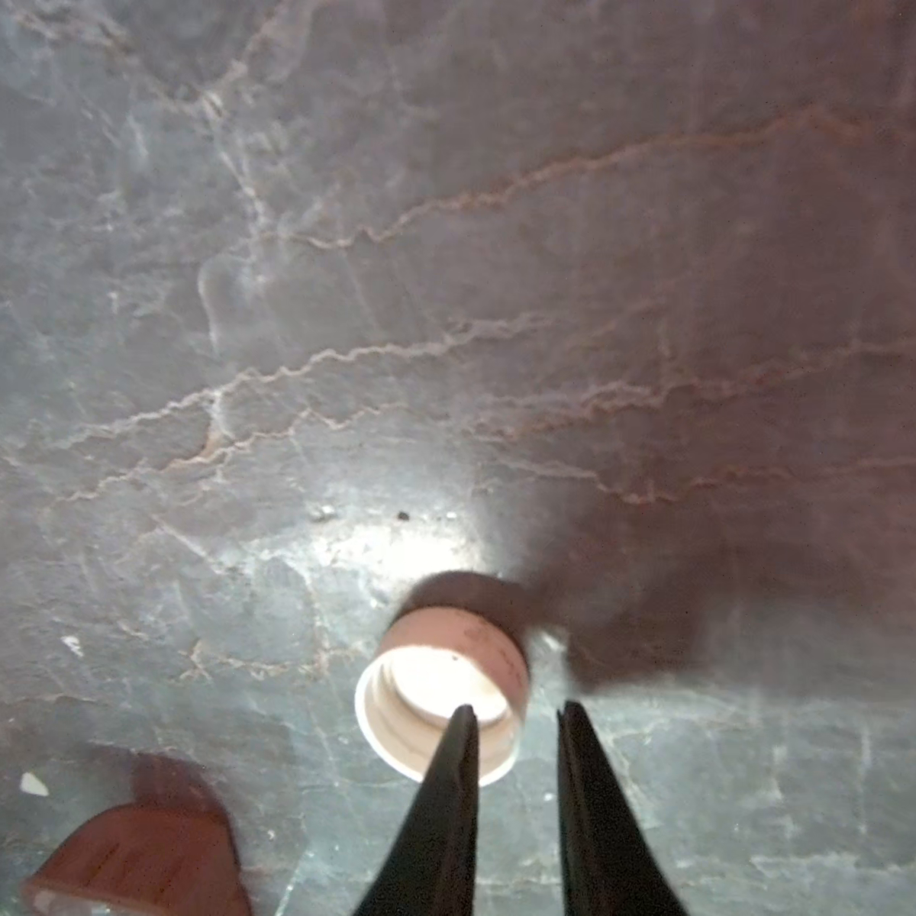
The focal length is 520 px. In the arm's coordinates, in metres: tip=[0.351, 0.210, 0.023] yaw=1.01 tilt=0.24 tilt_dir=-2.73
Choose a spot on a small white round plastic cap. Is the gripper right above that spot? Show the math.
Small white round plastic cap: at (445, 662)
Where the gripper would land: (510, 718)
Offset right in the image ≈ -0.015 m
Offset up in the image ≈ 0.006 m
Image right, in the arm's axes = (cos(yaw), sin(yaw)) = (cos(1.01), sin(1.01)) = (0.532, 0.847)
Image up, in the arm's axes = (-sin(yaw), cos(yaw)) = (-0.847, 0.532)
Move = offset right × image right + offset up × image up = -0.015 × (0.532, 0.847) + 0.006 × (-0.847, 0.532) = (-0.013, -0.010) m
Goal = tip + move = (0.351, 0.210) + (-0.013, -0.010) = (0.338, 0.200) m
Length of the move = √((-0.013)² + (-0.010)²) = 0.016 m
Lined up (within 0.02 m)? 0.016 < 0.02, so yes
